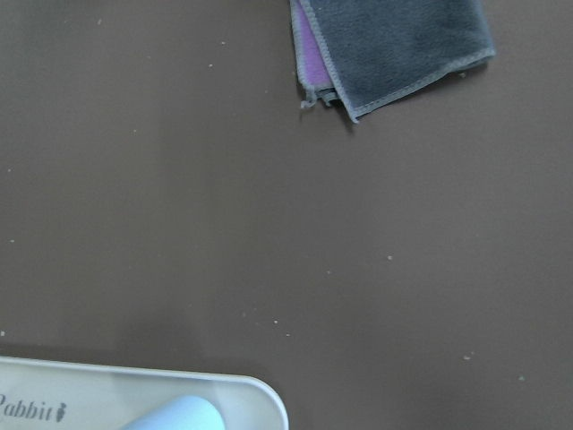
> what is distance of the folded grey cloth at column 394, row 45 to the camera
It's about 28.9 cm away.
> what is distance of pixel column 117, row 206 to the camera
It's about 33.9 cm away.
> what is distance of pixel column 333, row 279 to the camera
It's about 30.2 cm away.
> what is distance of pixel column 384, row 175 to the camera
It's about 29.6 cm away.
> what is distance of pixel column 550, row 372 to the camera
It's about 27.1 cm away.
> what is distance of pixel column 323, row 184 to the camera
It's about 30.5 cm away.
